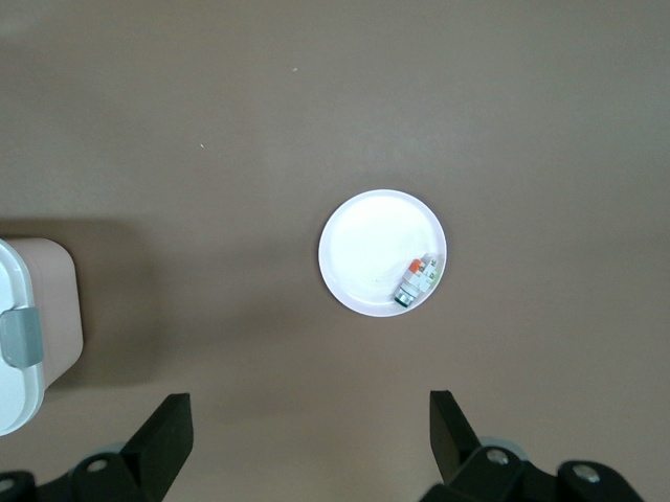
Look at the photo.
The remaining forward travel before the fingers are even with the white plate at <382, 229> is 44 centimetres.
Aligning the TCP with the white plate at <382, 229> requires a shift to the right.
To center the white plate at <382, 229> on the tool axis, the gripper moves 8 centimetres right and 4 centimetres up.
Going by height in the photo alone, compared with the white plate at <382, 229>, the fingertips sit lower.
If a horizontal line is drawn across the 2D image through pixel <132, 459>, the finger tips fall above it.
